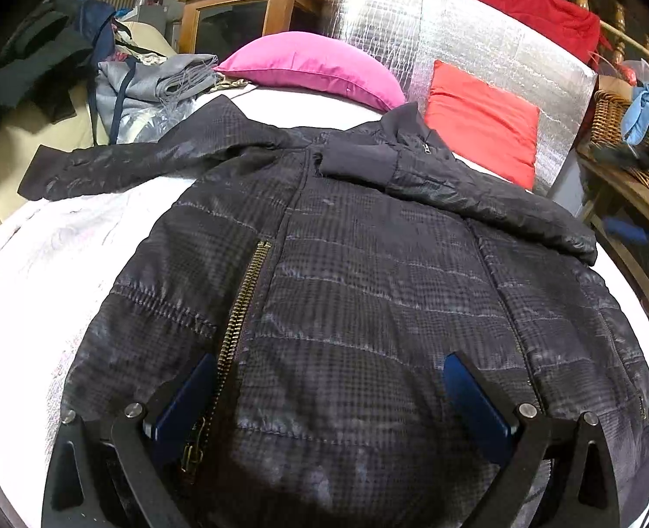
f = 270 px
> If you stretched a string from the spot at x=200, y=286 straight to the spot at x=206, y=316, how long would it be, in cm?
2.0
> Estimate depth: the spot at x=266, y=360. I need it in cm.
10.2
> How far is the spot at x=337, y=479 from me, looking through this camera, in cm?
6.5
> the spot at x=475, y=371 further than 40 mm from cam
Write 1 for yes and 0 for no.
1
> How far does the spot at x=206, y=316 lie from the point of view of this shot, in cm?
11.2
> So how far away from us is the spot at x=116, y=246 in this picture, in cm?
16.0
